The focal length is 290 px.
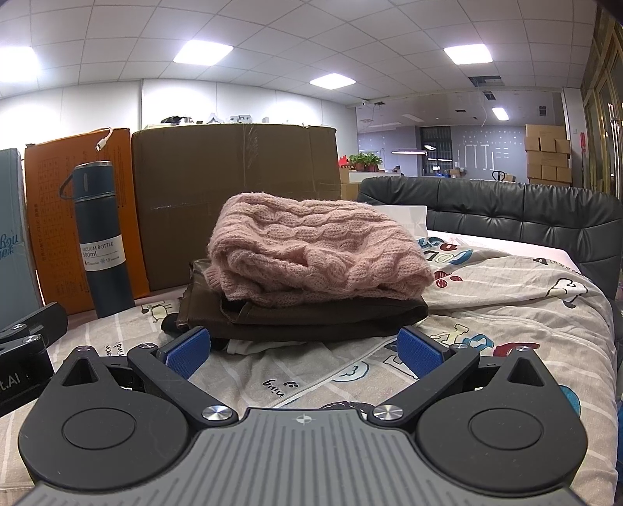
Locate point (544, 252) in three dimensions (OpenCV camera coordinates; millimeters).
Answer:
(549, -16, 502)

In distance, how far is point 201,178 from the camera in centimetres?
44.2

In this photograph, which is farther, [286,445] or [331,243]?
[331,243]

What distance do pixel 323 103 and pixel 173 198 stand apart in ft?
17.177

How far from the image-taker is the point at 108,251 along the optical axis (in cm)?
31.1

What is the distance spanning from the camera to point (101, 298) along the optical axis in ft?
1.040

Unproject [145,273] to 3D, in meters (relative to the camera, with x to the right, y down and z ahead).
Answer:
(-0.254, 0.022, 0.410)

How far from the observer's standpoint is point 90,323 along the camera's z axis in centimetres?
29.3

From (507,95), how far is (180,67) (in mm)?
4881

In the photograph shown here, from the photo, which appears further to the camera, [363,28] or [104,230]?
[363,28]

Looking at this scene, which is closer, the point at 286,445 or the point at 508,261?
the point at 286,445

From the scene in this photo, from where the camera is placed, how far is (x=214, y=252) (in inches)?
8.99

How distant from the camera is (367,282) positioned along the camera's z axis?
248mm

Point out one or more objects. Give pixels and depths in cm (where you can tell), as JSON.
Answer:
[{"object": "pink cable-knit sweater", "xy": [311, 249]}, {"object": "cartoon-print bedsheet", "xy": [486, 296], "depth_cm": 29.6}, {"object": "dark brown garment", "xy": [311, 317], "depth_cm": 24.6}]

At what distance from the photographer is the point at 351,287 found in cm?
24.6

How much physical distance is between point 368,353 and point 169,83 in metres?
4.168

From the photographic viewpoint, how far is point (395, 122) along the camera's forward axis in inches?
208.08

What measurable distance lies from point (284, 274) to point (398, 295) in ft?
0.356
